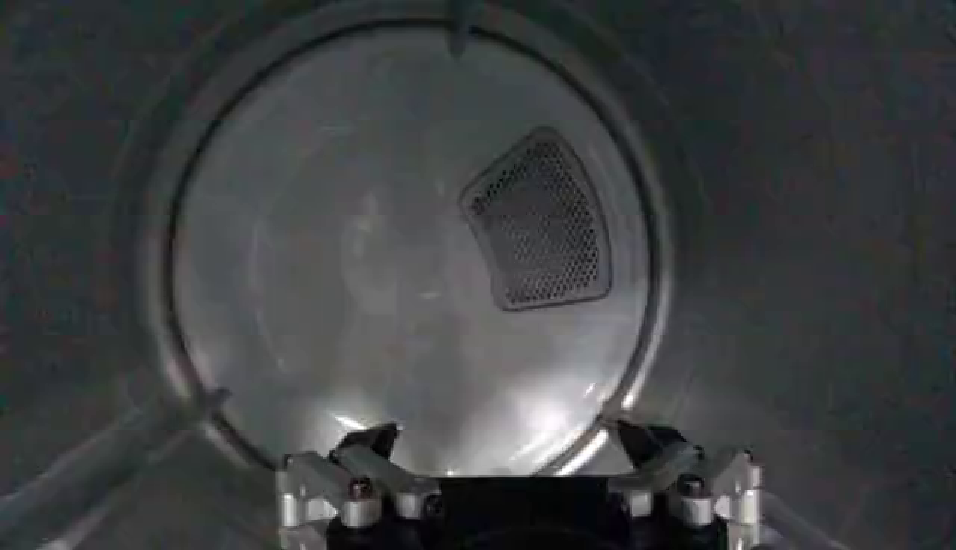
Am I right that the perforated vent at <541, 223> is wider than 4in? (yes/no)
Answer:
yes
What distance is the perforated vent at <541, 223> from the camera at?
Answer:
Roughly 58.4cm from the viewpoint.
